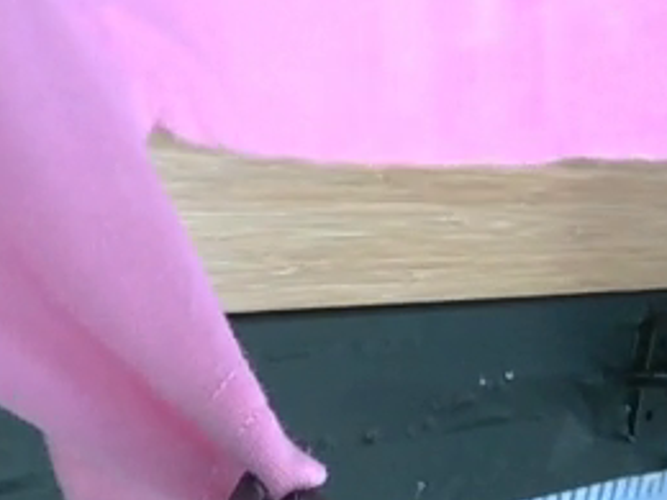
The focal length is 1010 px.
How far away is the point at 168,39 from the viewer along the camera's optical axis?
0.34 metres

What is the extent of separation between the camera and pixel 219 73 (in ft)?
1.16

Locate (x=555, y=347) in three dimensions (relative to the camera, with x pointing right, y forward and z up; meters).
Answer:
(0.109, 0.500, -0.049)

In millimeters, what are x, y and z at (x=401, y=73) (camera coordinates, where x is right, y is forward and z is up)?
(26, 398, 66)

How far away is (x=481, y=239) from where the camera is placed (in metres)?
0.46

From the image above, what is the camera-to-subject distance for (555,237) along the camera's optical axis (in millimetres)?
487

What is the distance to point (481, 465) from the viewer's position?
487 millimetres

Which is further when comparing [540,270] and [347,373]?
[540,270]

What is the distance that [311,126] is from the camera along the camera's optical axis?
1.271ft

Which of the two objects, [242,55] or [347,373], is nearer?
[242,55]

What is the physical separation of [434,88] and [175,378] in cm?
26.4

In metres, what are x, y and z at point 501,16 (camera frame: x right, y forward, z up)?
(0.065, 0.412, 0.090)

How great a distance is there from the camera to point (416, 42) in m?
0.40

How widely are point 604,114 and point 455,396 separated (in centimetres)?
14.0

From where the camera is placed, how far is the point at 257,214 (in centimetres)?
39.1

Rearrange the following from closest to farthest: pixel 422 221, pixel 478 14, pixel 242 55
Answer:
1. pixel 242 55
2. pixel 478 14
3. pixel 422 221

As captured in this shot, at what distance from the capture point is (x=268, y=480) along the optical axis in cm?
15.1

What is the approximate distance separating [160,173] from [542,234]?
0.652 feet

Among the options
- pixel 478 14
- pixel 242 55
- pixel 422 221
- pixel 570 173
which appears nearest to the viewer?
pixel 242 55

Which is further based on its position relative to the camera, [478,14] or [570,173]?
[570,173]

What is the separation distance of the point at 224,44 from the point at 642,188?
0.832 feet

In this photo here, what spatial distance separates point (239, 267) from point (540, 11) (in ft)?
0.52

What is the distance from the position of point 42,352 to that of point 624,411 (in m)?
0.42
